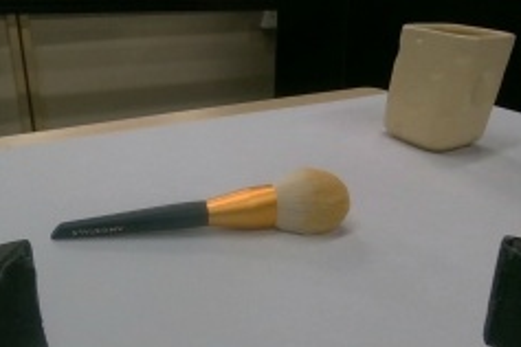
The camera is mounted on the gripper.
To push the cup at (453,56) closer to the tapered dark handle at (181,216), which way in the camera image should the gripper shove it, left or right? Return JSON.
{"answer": "left"}
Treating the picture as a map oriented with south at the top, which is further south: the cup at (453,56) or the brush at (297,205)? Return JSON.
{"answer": "the cup"}
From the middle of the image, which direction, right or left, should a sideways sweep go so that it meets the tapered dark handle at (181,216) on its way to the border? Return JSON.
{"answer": "left"}
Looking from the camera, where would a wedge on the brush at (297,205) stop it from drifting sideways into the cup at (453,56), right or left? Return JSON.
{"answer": "right"}
